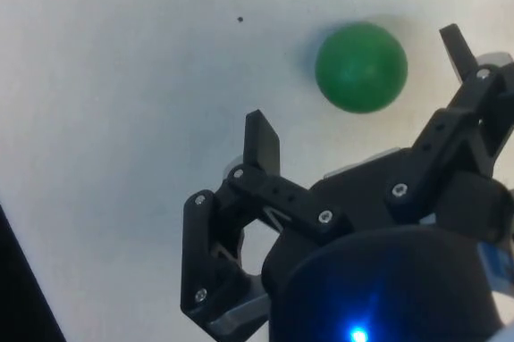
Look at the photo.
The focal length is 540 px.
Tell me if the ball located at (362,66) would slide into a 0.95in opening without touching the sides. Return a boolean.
False

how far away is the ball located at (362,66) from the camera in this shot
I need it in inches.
9.6in.

